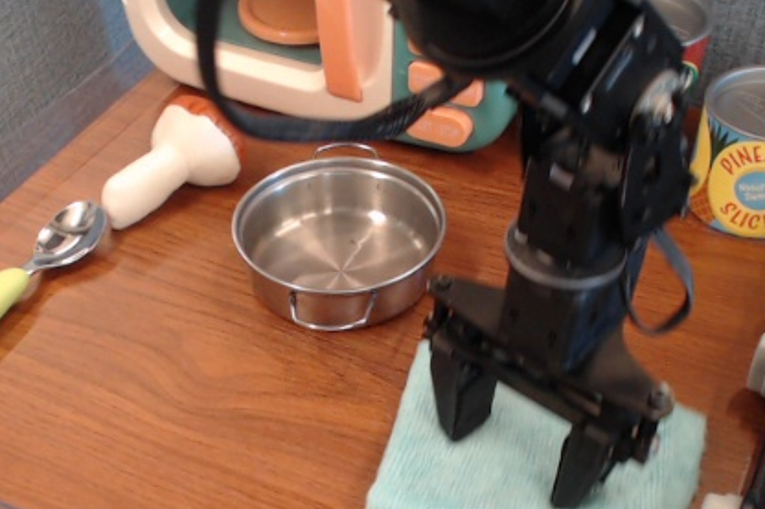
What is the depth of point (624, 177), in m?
0.32
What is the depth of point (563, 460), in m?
0.41
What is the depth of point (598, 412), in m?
0.40
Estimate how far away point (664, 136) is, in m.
0.32
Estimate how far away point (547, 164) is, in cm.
34.2
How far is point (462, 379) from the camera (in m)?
0.45
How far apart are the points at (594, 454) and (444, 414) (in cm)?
7.7
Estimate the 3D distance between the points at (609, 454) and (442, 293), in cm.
8.5
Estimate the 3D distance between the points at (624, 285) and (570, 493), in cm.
7.9
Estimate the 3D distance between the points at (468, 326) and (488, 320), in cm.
2.4
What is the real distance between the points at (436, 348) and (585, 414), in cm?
6.1
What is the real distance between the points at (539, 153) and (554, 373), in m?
0.08
